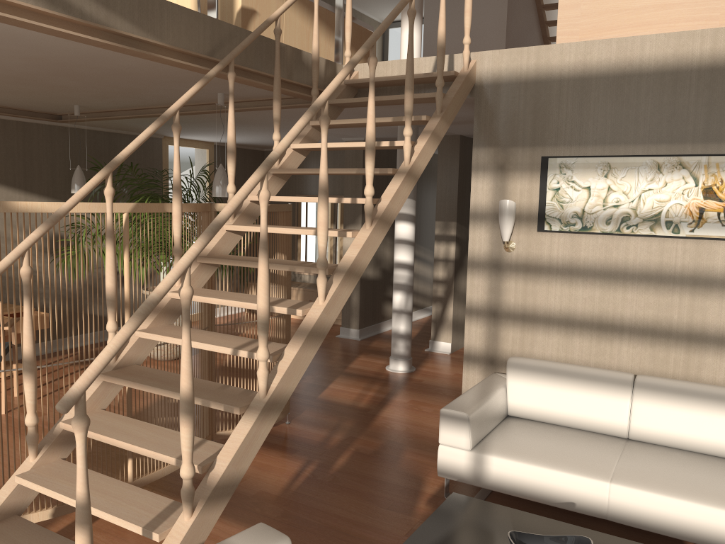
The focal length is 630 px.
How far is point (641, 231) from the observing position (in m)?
3.83

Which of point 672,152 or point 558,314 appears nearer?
point 672,152

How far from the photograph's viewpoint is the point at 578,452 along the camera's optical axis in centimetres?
328

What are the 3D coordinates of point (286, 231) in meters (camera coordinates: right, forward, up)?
(-0.41, 3.37, 0.22)

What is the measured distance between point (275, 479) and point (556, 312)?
6.85 feet

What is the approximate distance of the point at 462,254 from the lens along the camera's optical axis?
7.08 m

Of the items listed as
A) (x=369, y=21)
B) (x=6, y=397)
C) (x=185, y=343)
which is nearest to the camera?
(x=185, y=343)

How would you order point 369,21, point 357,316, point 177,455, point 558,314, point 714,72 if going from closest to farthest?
point 177,455
point 714,72
point 558,314
point 357,316
point 369,21

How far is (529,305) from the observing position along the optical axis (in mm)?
4231

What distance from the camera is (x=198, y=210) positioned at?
3707mm

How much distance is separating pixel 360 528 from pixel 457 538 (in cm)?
78

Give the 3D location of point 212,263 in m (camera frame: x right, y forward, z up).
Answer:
(-0.85, 3.54, 0.05)

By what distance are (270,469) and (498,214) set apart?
224cm

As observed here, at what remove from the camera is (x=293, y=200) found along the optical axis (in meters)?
3.59

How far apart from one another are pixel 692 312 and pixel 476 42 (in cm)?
529

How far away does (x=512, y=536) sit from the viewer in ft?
8.01

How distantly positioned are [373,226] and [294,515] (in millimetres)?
1599

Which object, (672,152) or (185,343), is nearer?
(185,343)

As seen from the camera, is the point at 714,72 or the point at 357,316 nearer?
the point at 714,72

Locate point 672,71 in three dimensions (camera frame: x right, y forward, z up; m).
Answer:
(1.82, 3.68, 1.17)

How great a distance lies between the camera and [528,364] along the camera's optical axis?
3829mm

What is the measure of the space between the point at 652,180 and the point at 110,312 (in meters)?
3.13

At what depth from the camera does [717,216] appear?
3617 millimetres
